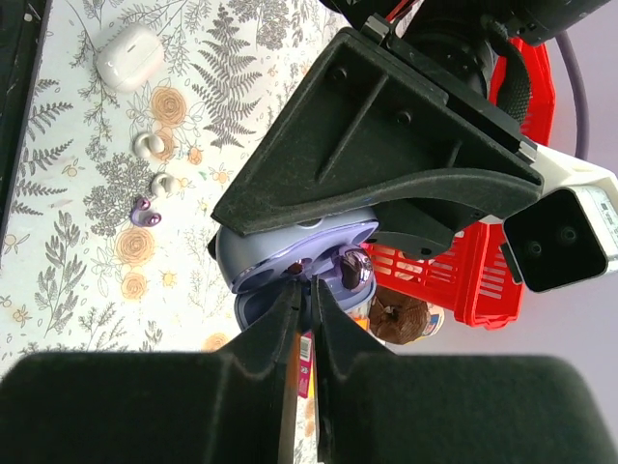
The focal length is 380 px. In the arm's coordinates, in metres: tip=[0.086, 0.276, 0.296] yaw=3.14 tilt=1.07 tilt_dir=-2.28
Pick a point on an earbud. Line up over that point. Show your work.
Earbud: pixel (149, 144)
Going straight down, the gripper lands at: (305, 285)
Error right in the image ≈ 0.081 m, ignoring height (the point only appears left of the landing spot because of the viewpoint)
Error up in the image ≈ 0.077 m
Image right, in the arm's axes = (cos(yaw), sin(yaw)) = (cos(3.14), sin(3.14)) = (-1.000, 0.002)
Image up, in the arm's axes = (-sin(yaw), cos(yaw)) = (-0.002, -1.000)
Move = error right * image right + error up * image up = 0.081 * (-1.000, 0.002) + 0.077 * (-0.002, -1.000) = (-0.081, -0.077) m
Goal = tip + move = (0.086, 0.276) + (-0.081, -0.077) = (0.005, 0.199) m
Length of the move = sqrt((-0.081)^2 + (-0.077)^2) = 0.112 m
Already lined up (within 0.02 m)? 0.112 >= 0.02, so no
